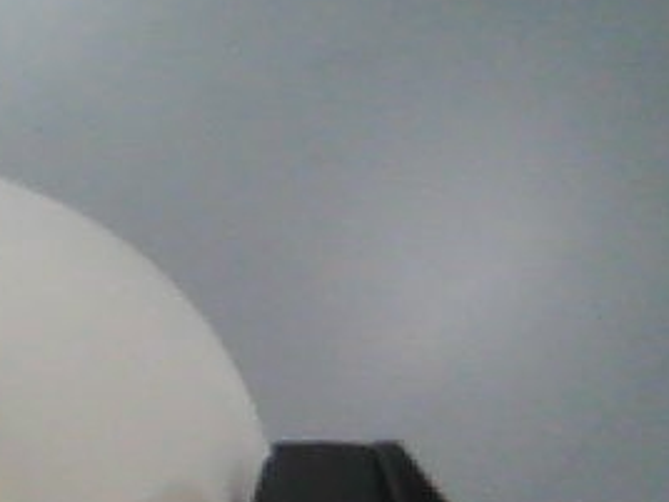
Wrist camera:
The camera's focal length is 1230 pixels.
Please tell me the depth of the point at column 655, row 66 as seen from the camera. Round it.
About 150 centimeters.

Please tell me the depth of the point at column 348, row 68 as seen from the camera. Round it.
About 151 centimeters.

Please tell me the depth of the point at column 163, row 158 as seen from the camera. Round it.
About 143 centimeters.

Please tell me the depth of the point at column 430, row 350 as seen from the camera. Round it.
About 125 centimeters.

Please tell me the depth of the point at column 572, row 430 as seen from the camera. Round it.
About 119 centimeters.

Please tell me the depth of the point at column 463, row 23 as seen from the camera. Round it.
About 156 centimeters.

